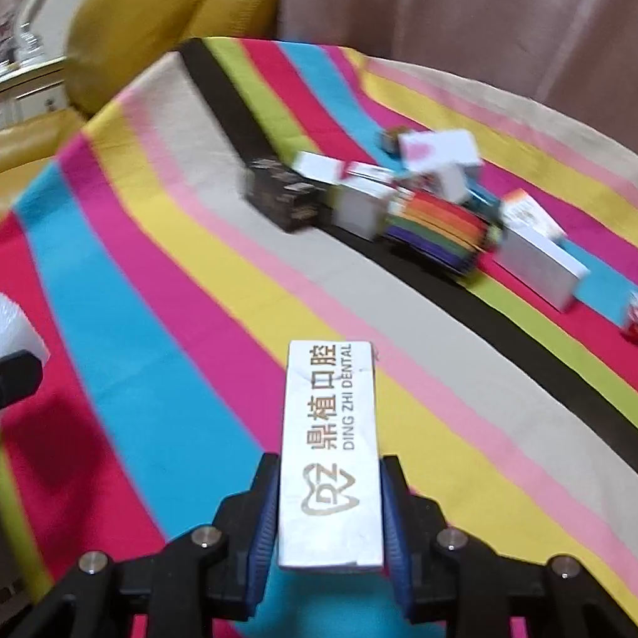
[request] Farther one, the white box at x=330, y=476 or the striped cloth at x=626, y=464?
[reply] striped cloth
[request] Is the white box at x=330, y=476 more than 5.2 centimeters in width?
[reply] Nope.
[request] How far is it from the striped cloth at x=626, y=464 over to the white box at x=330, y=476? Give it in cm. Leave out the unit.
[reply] 22.3
